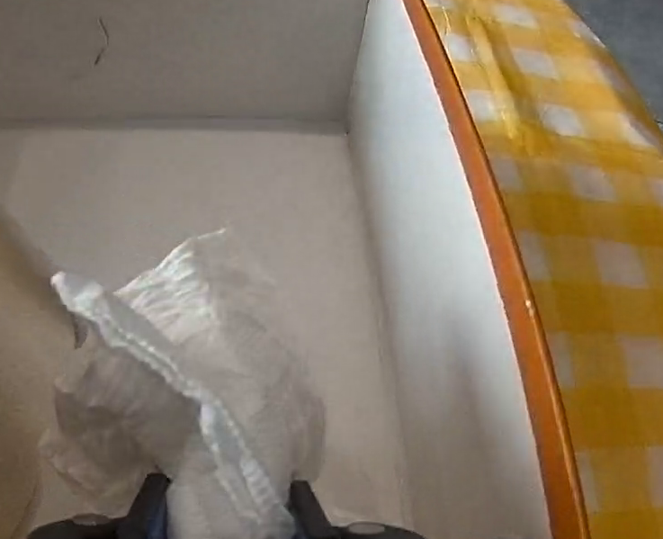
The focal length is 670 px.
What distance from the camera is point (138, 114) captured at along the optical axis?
32.7 cm

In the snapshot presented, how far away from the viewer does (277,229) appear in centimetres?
30.4

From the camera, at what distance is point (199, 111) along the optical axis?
33.2 centimetres

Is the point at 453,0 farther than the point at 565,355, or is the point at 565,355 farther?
the point at 453,0

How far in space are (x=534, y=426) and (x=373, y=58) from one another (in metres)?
0.195

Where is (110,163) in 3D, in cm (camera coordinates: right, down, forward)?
(-10.5, -5.3, 31.1)

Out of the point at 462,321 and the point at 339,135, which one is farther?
the point at 339,135

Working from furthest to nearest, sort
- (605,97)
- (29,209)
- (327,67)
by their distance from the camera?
(605,97)
(327,67)
(29,209)

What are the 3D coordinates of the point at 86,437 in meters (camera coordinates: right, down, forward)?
(-0.050, 0.034, 0.130)

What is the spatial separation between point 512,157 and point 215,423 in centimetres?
28.8

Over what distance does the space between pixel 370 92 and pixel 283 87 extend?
0.171 feet

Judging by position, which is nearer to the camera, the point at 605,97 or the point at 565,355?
the point at 565,355

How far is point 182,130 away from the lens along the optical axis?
33.0cm

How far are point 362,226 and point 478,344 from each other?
0.450ft

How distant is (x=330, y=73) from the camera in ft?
1.071

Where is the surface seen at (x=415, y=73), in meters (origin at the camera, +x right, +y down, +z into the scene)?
(0.032, -0.071, 0.238)

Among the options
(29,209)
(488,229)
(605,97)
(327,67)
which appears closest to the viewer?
(488,229)

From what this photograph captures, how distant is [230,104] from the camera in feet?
1.093

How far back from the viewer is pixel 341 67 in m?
0.324

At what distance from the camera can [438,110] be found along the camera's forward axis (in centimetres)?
21.6

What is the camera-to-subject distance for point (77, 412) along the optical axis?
0.129m

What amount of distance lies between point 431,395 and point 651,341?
0.498ft

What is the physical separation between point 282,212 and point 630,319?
17.7 cm
